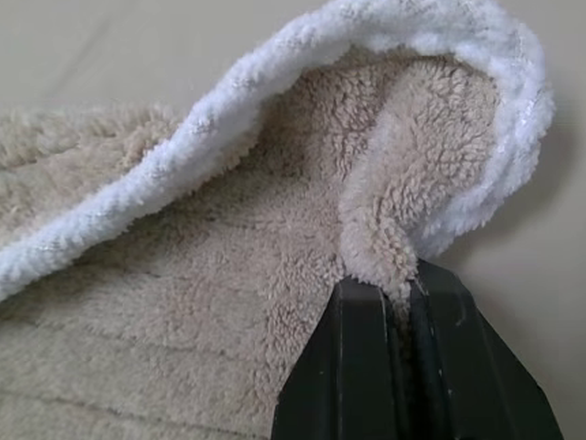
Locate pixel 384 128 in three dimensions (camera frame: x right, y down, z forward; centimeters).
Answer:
(1.6, -1.6, 9.3)

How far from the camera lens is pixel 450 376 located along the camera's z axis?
2.44 inches

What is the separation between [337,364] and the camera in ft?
0.215

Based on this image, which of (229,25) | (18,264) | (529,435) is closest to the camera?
(529,435)

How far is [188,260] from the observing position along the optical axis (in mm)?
95

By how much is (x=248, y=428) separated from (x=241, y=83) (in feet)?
0.176

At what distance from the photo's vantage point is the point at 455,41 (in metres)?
0.087

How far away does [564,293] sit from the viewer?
93 mm

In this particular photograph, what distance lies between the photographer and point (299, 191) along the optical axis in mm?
97

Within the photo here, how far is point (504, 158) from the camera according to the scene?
0.088 meters

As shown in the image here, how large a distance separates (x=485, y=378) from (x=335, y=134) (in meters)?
0.050

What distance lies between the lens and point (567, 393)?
0.086m

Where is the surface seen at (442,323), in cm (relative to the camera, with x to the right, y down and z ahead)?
(2.0, 1.4, 7.0)

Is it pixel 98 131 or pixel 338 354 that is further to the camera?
pixel 98 131

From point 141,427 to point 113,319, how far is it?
0.018 metres

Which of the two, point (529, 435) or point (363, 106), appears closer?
point (529, 435)

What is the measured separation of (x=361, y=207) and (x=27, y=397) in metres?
0.062

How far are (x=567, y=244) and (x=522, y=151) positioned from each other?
0.88 inches

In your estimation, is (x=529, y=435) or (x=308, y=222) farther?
(x=308, y=222)

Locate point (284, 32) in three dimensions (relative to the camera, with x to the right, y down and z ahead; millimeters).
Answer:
(-1, -28, 83)

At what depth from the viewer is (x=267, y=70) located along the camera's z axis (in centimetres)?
8.4

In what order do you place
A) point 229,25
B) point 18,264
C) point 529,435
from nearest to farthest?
1. point 529,435
2. point 18,264
3. point 229,25
